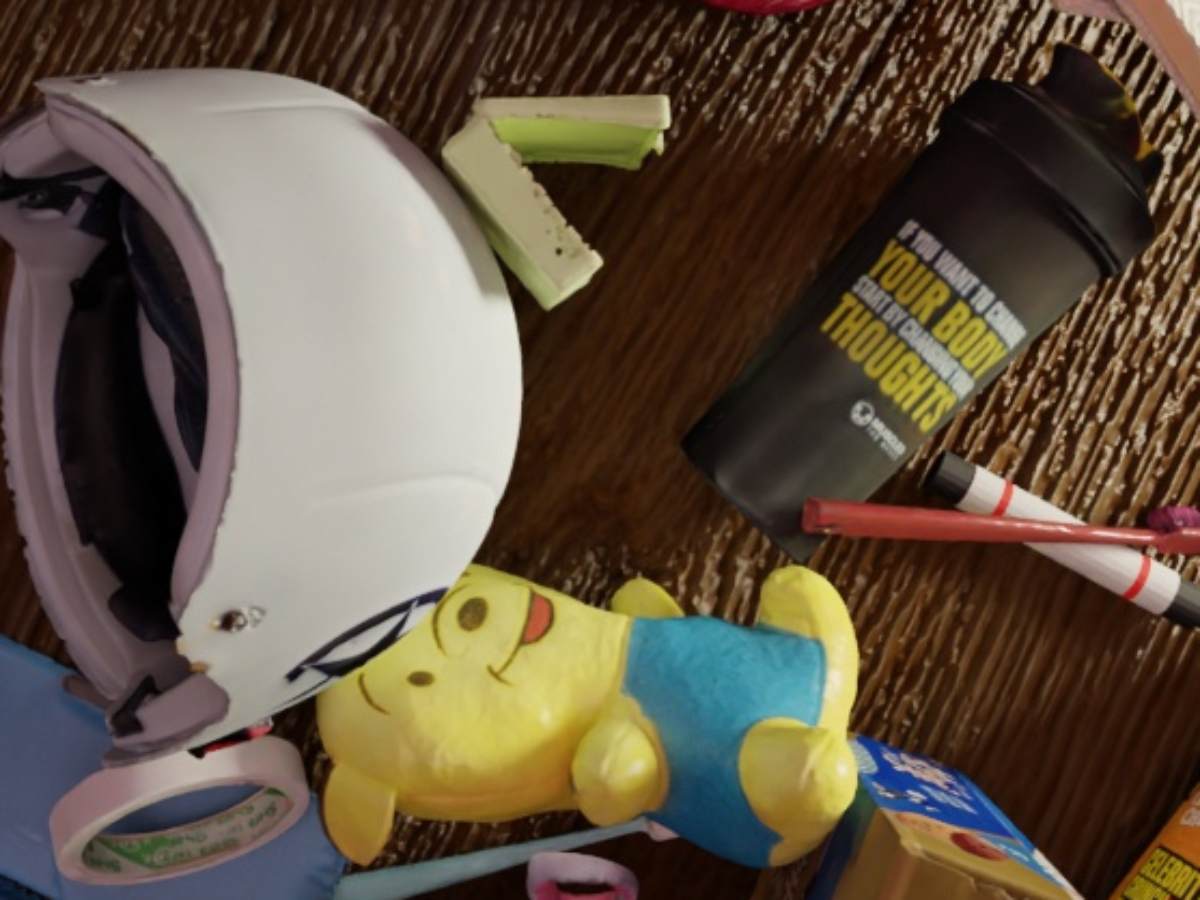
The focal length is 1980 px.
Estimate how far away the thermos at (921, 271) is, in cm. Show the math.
Edge pixels: (711, 482), (1132, 100)
Physical size across the view ≈ 22.7 cm
Apparent size = sqrt((1132 - 711)^2 + (482 - 100)^2) = 568 px
Depth = focal length * physical size / apparent size = 1980 * 22.7 / 568 = 79.1 cm
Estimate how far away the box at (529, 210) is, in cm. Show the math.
Edge pixels: (440, 149), (662, 149)
Physical size across the view ≈ 8.3 cm
Apparent size = 662 - 440 = 222 px
Depth = focal length * physical size / apparent size = 1980 * 8.3 / 222 = 74.0 cm
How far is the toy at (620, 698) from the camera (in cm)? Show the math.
Edge pixels: (317, 708), (853, 708)
Physical size across the view ≈ 20.2 cm
Apparent size = 853 - 317 = 536 px
Depth = focal length * physical size / apparent size = 1980 * 20.2 / 536 = 74.6 cm
